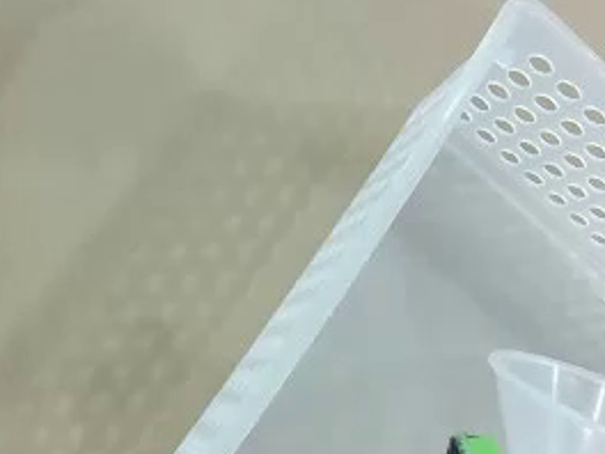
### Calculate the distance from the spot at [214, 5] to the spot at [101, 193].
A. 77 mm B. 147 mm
A. 77 mm

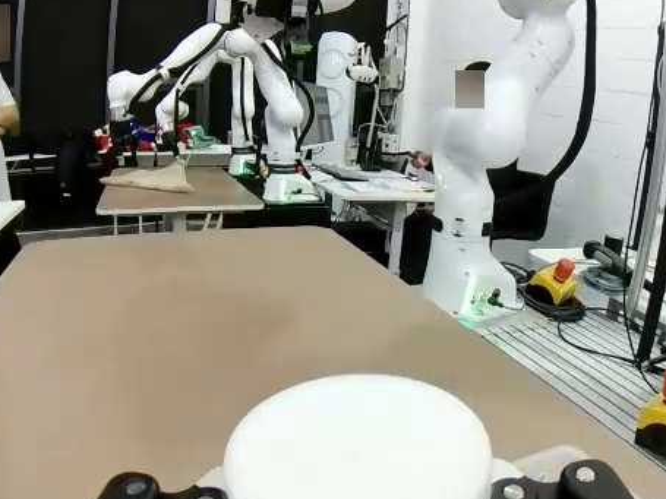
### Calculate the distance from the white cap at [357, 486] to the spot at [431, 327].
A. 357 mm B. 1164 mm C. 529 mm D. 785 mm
C. 529 mm

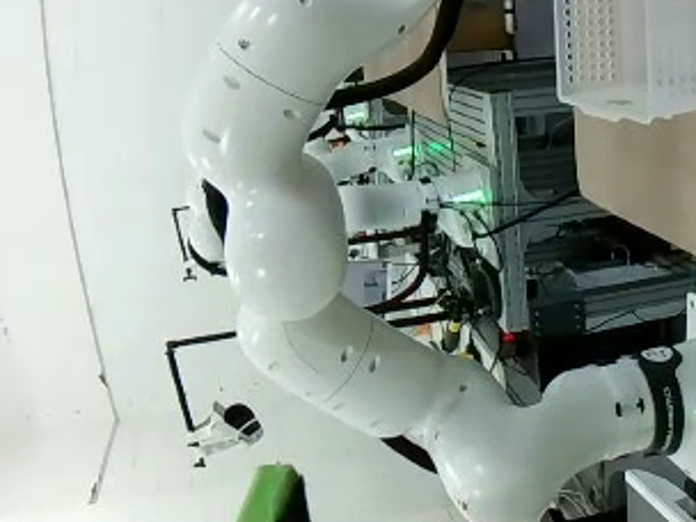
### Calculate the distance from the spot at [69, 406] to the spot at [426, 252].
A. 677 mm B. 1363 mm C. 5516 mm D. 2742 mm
D. 2742 mm

